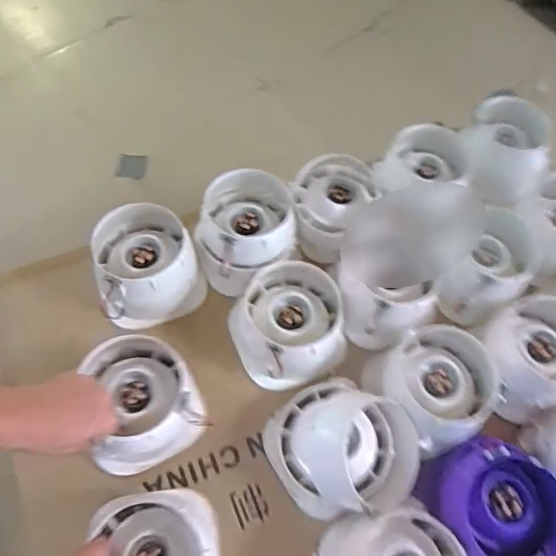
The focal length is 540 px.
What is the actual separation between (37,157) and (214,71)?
61.3cm

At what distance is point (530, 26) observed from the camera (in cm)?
180.6

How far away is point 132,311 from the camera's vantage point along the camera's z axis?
689 mm

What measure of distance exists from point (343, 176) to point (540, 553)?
524 mm

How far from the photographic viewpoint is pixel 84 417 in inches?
19.88

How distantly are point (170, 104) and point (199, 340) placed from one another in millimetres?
1189

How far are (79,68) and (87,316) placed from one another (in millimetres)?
1192

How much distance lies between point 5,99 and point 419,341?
153.5cm

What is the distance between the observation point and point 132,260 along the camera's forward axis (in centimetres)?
69.0

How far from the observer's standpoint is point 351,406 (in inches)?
23.30

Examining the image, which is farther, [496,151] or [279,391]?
[496,151]

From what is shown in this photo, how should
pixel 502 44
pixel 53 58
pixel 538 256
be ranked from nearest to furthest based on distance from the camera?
pixel 538 256
pixel 53 58
pixel 502 44

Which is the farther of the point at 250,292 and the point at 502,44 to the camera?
the point at 502,44

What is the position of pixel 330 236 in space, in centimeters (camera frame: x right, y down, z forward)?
(7.0, -5.5, 73.3)

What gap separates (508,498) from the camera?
0.585 m

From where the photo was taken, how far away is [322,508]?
626 millimetres

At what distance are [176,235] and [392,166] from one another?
1.089 ft

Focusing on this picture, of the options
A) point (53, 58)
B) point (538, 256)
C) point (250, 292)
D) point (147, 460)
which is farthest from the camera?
point (53, 58)

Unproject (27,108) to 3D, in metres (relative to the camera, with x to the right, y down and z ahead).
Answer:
(-0.768, -0.520, 1.670)

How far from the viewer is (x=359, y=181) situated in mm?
800

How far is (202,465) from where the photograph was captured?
636 millimetres

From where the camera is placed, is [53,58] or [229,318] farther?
[53,58]

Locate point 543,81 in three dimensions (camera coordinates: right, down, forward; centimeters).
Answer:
(87.0, -64.6, 178.6)
